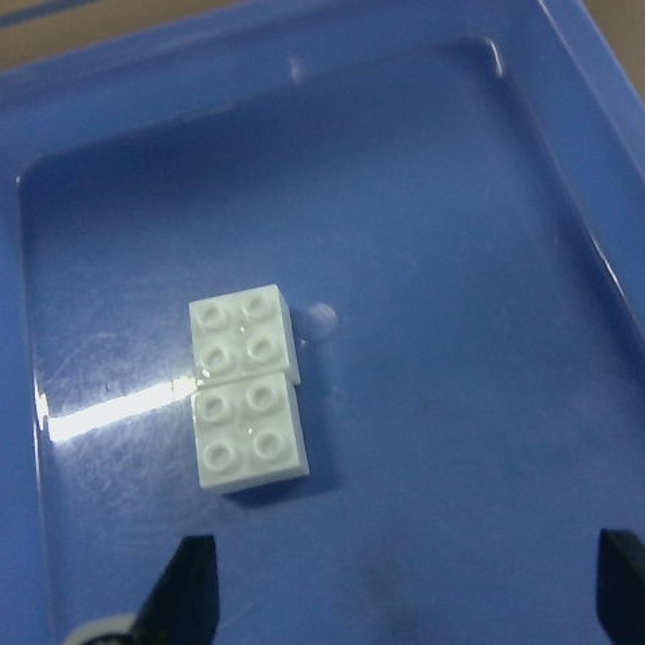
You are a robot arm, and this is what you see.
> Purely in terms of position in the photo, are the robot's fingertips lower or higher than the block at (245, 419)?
In the photo, the robot's fingertips appear lower than the block at (245, 419).
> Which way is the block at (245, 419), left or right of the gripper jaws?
Going by the photo, left.
